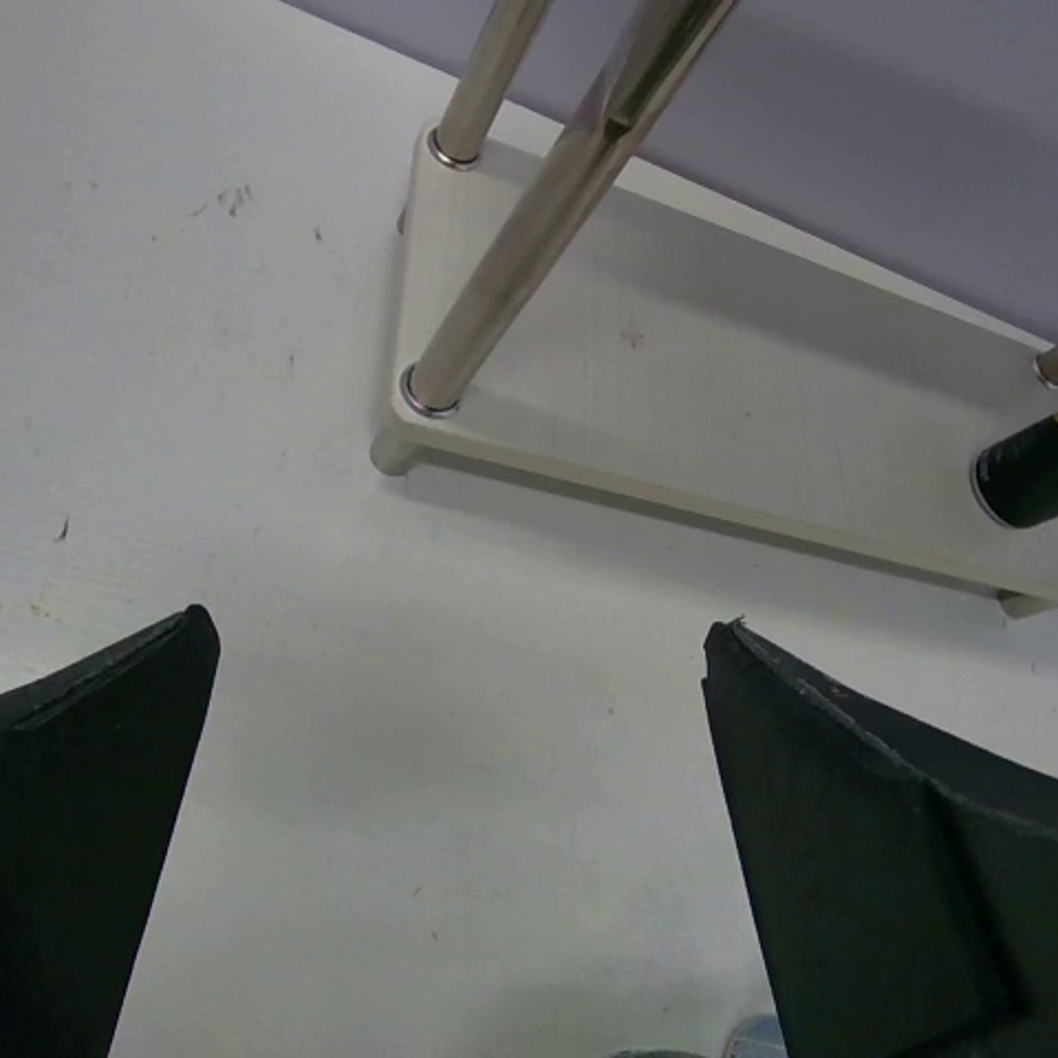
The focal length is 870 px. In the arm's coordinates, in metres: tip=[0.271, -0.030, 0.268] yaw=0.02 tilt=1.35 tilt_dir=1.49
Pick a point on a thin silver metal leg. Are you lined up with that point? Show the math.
Thin silver metal leg: at (666, 34)
Spot straight below the gripper: (236, 818)
Error right in the image ≈ 0.049 m
Error up in the image ≈ 0.173 m
Image right, in the arm's axes = (cos(yaw), sin(yaw)) = (cos(0.02), sin(0.02)) = (1.000, 0.020)
Image up, in the arm's axes = (-sin(yaw), cos(yaw)) = (-0.020, 1.000)
Move = error right × image right + error up × image up = 0.049 × (1.000, 0.020) + 0.173 × (-0.020, 1.000) = (0.046, 0.174) m
Target = tip + move = (0.271, -0.030) + (0.046, 0.174) = (0.317, 0.144) m
Distance to move = √(0.046² + 0.174²) = 0.180 m
Lined up (within 0.02 m)? 0.180 ≥ 0.02, so no
